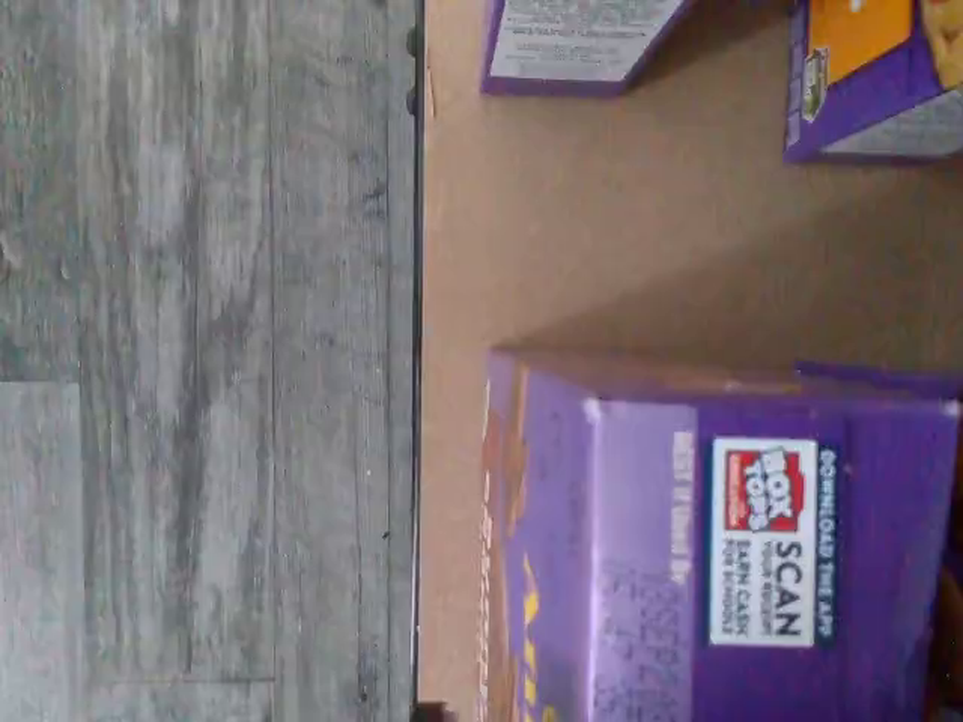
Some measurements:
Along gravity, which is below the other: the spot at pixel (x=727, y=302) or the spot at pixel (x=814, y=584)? the spot at pixel (x=727, y=302)
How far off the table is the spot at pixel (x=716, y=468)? approximately 20.3 centimetres
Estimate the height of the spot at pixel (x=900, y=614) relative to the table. approximately 20.3 centimetres
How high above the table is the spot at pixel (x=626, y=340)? approximately 0.0 centimetres
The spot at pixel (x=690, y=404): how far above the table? approximately 20.2 centimetres
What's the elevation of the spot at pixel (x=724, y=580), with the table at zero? approximately 20.4 centimetres
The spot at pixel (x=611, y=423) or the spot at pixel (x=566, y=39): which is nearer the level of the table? the spot at pixel (x=566, y=39)
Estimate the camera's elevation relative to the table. approximately 30.9 centimetres
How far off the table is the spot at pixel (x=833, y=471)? approximately 20.3 centimetres
